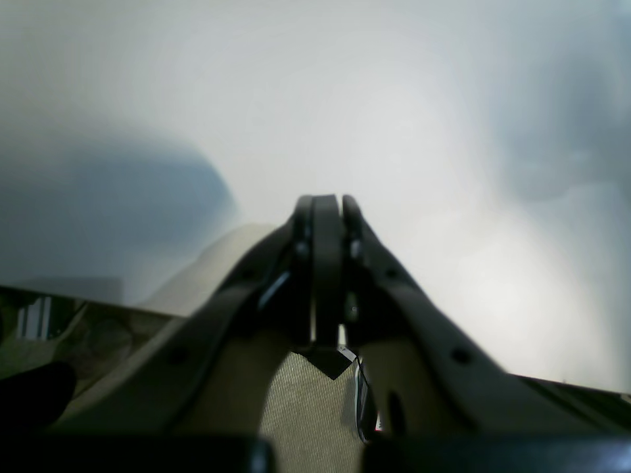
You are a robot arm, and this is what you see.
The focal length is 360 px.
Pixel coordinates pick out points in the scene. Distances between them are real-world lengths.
point x=567, y=20 to point x=522, y=223 dist ... 9 cm
est. distance point x=170, y=207 to point x=622, y=311 ... 22 cm
nearer the camera, point x=522, y=223 or point x=325, y=255 ... point x=325, y=255
point x=35, y=129 → point x=325, y=255 length ... 13 cm
point x=170, y=207 z distance from camera ... 15 cm
